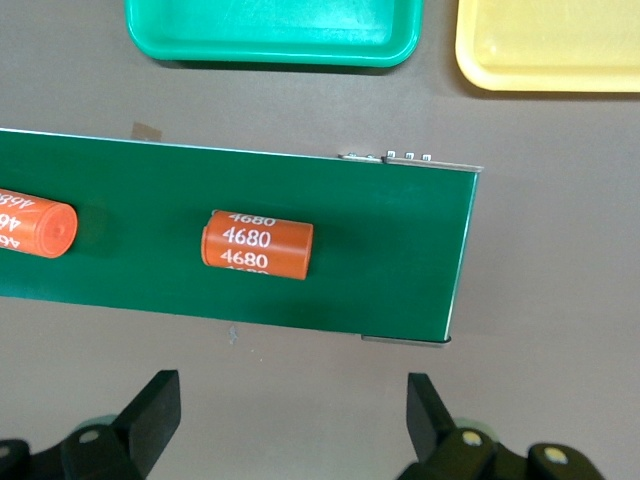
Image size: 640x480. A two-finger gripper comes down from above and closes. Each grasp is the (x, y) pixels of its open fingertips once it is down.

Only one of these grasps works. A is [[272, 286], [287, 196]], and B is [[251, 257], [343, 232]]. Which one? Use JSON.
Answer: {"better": "A", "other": "finger_hits_object"}

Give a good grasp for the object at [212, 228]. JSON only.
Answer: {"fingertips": [[257, 276], [265, 202]]}

